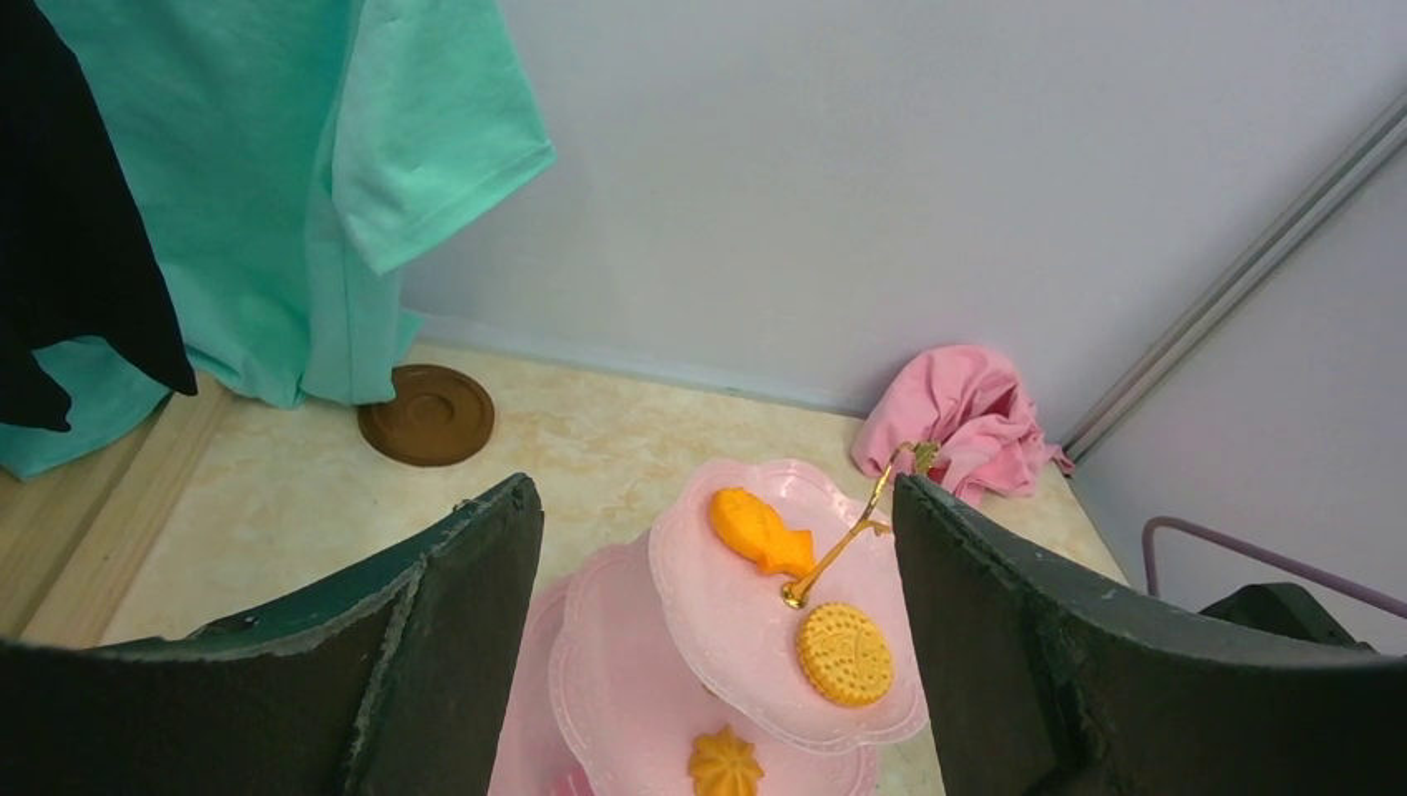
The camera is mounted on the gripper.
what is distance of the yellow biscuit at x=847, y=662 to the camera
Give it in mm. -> 323 millimetres.
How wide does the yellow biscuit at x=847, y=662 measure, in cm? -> 4.7 centimetres.
